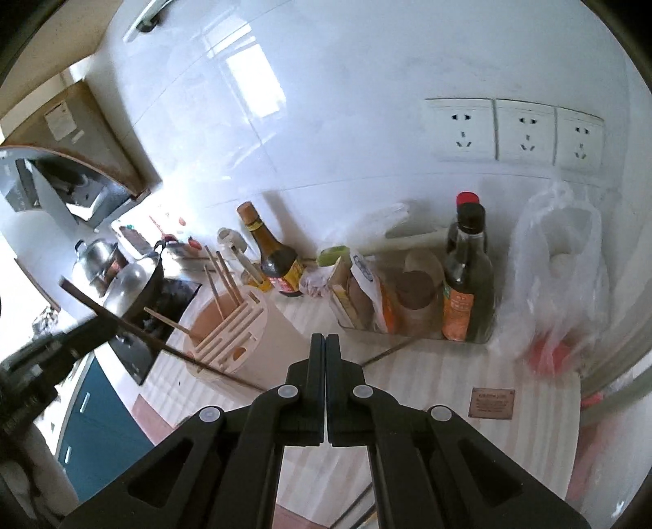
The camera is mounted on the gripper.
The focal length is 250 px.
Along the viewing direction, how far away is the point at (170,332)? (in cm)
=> ~64.5 centimetres
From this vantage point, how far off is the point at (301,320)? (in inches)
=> ~20.5 inches
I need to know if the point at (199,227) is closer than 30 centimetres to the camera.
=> No
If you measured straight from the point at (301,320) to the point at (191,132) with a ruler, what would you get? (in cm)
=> ~45.2 centimetres
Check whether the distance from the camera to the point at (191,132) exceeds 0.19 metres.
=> Yes
